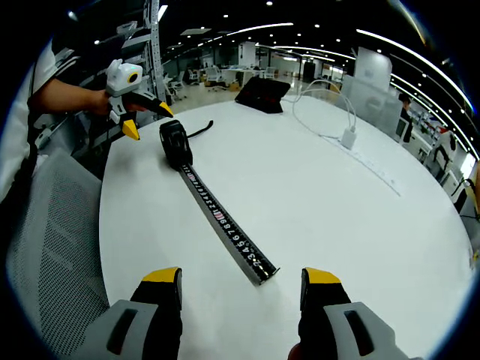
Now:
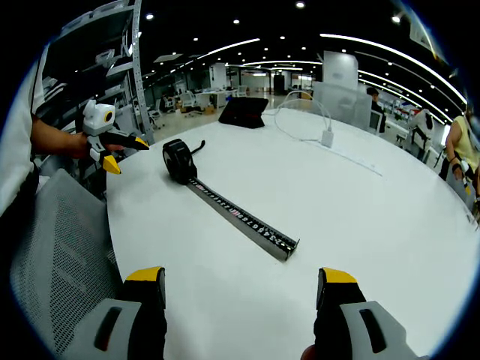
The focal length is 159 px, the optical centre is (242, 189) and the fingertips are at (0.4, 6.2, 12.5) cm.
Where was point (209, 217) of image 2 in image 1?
[193, 215]
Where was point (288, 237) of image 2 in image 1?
[268, 260]
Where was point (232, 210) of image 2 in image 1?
[216, 211]
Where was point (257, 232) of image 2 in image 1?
[236, 246]
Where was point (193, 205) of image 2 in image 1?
[180, 197]
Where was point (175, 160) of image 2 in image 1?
[168, 143]
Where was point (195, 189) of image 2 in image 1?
[186, 178]
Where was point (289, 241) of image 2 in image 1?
[269, 265]
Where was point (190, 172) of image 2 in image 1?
[185, 157]
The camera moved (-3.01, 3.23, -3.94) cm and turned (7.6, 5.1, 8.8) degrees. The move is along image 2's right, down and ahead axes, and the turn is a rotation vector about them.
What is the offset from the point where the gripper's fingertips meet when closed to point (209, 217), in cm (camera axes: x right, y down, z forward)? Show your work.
In image 1: (193, 215)
Lens distortion: small
Corrected for the turn = (193, 215) rotated by (-7.6, -5.1, -8.8) degrees = (182, 247)
Disparity in y = 247 - 217 = 30 px
Pixels from centre = 247 - 189 = 58 px
Depth = (focal length * move down - pixels from centre * move ahead) / disparity = (159 * 3.23 - 58 * (-3.94)) / 30 = (513.57 - (-228.52)) / 30 = 742.09 / 30 = 24.7 cm
Right of the camera ≈ -5.3 cm
Down from the camera ≈ 4.5 cm
Offset = (right, down, depth) - fingertips = (-5.3, 4.5, 24.7) - (0.4, 6.2, 12.5) = (-5.7, -1.7, 12.2) cm
Would closing now pinch that exact spot? no
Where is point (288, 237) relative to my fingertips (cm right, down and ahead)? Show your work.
In image 1: (268, 260)
Lens distortion: small
Corrected for the turn = (268, 260) rotated by (-7.6, -5.1, -8.8) degrees = (268, 282)
Disparity in y = 282 - 237 = 45 px
Pixels from centre = 282 - 189 = 93 px
Depth = (focal length * move down - pixels from centre * move ahead) / disparity = (159 * 3.23 - 93 * (-3.94)) / 45 = (513.57 - (-366.42)) / 45 = 879.99 / 45 = 19.6 cm
Right of the camera ≈ 5.9 cm
Down from the camera ≈ 6.2 cm
Offset = (right, down, depth) - fingertips = (5.9, 6.2, 19.6) - (0.4, 6.2, 12.5) = (5.5, 0.0, 7.1) cm
Would closing now pinch that exact spot? no
